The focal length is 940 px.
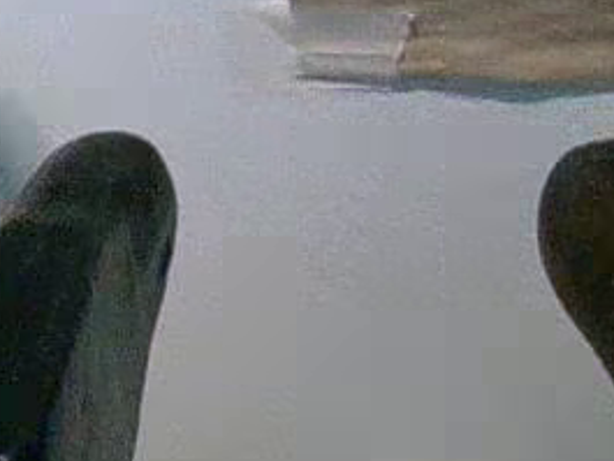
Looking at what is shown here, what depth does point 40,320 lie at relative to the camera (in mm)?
68

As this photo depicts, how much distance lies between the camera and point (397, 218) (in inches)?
16.46

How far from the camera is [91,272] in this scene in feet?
0.242

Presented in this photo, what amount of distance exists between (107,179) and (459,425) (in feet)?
1.544

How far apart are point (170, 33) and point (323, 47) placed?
0.065m

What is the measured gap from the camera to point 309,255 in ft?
1.494

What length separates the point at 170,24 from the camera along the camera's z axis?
36.8 cm

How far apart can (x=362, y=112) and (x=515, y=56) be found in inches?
2.77

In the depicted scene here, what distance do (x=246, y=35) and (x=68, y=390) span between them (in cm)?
30.8

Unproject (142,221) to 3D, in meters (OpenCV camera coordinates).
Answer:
(-0.016, -0.001, 0.093)

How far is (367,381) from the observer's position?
1.735 ft

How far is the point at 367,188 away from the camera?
0.409 metres

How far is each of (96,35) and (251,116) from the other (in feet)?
0.240

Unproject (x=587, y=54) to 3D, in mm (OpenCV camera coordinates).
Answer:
(97, -61, 322)

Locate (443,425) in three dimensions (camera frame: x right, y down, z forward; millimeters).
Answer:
(76, 107, 540)

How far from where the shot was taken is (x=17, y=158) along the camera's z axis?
46.2cm

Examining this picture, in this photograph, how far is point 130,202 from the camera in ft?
0.294
